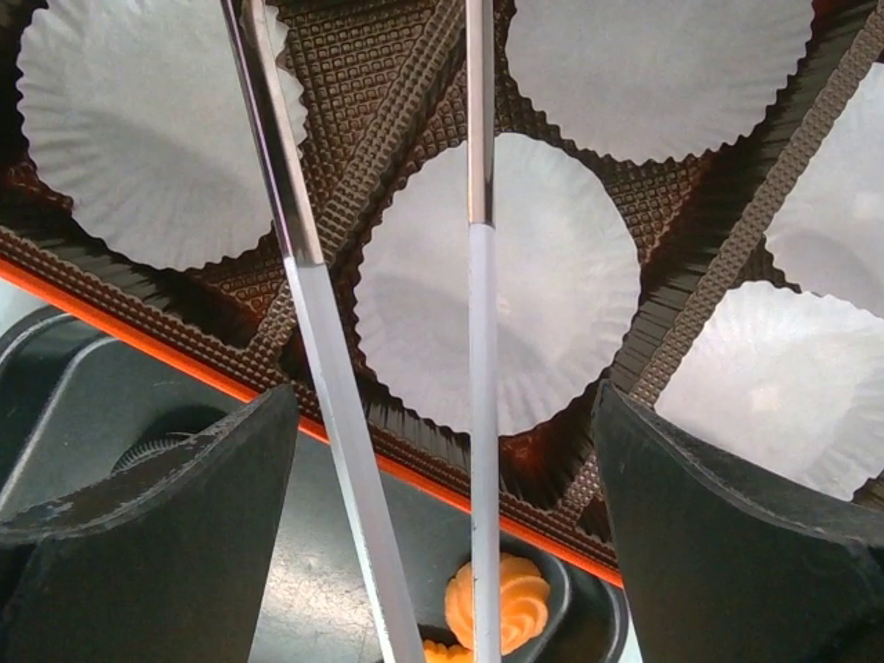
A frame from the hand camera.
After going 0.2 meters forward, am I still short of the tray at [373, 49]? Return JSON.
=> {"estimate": false}
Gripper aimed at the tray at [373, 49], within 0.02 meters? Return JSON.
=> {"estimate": false}
